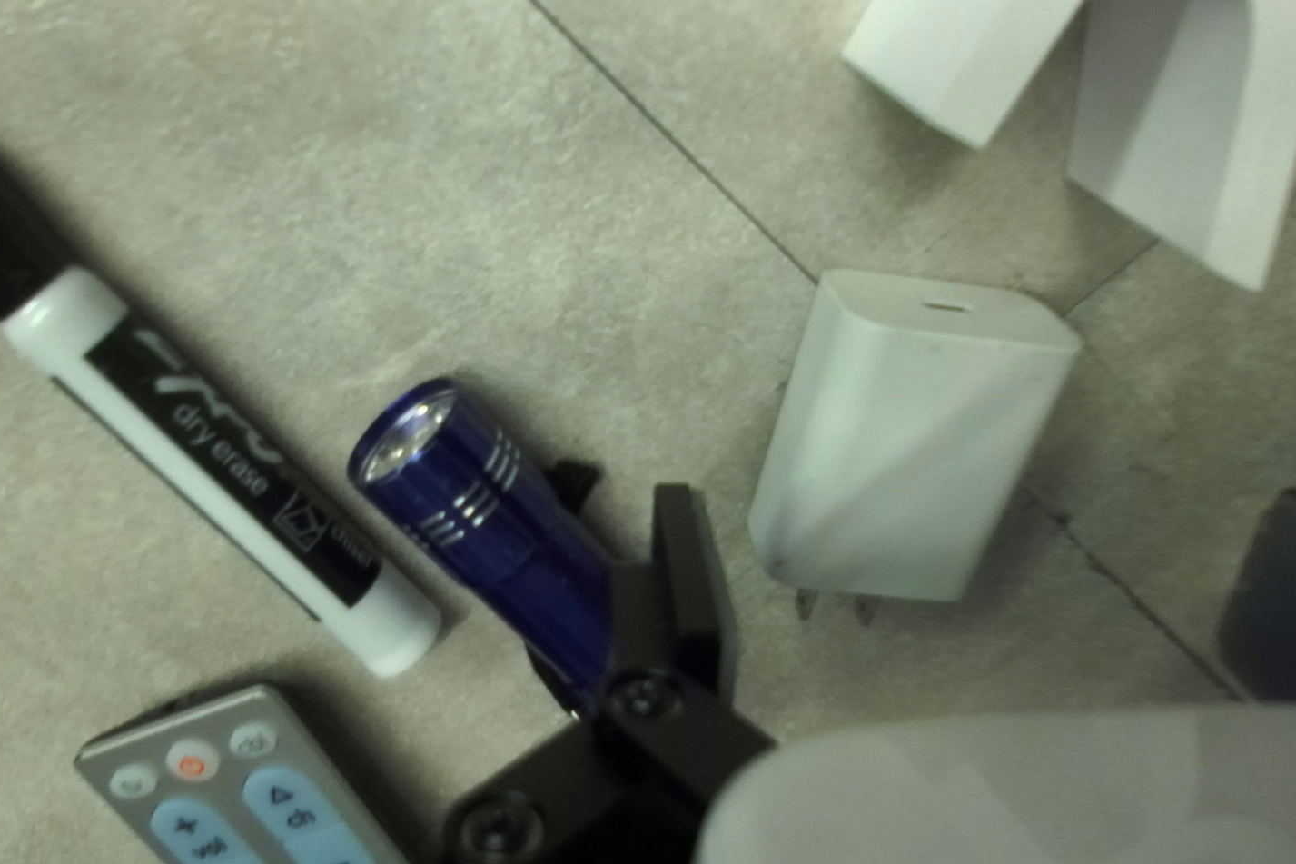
What's the white charger's width?
[A] 0.026 m
[B] 0.041 m
[B] 0.041 m
Distance between the white charger at (x=905, y=445) and the remote at (x=243, y=819) please
[A] 0.246 m
[B] 0.156 m
[B] 0.156 m
distance from camera to the remote?
[A] 0.210 m
[B] 0.131 m
[A] 0.210 m
